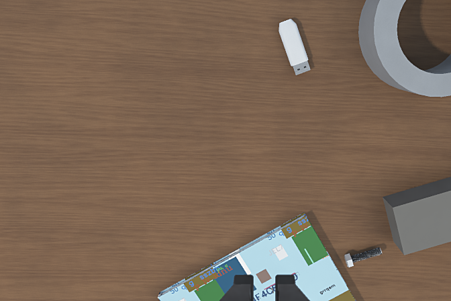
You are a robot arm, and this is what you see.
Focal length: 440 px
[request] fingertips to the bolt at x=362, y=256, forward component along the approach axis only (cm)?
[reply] 26.7 centimetres.
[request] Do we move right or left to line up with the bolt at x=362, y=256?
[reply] Right.
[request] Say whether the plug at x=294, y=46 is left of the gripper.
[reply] Nope.
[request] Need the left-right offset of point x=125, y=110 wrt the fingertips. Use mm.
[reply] Left by 127 millimetres.
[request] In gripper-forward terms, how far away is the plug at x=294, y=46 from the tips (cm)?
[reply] 26.5 centimetres.
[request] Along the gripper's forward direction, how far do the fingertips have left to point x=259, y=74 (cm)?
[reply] 27.2 centimetres.
